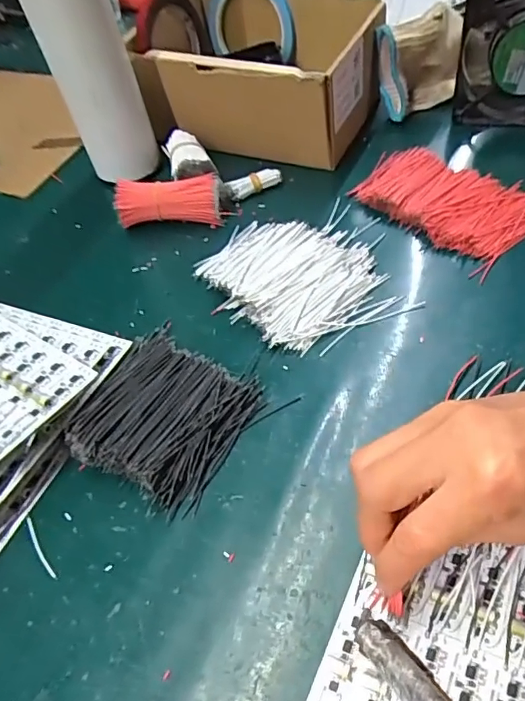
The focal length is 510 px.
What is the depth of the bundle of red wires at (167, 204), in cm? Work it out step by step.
Opposite edges: (113, 206), (220, 199)
True span: about 9.2 cm
Apparent span = sqrt((220 - 113)^2 + (206 - 199)^2) = 107 px
Depth = focal length * true span / apparent span = 510 * 9.2 / 107 = 43.9 cm
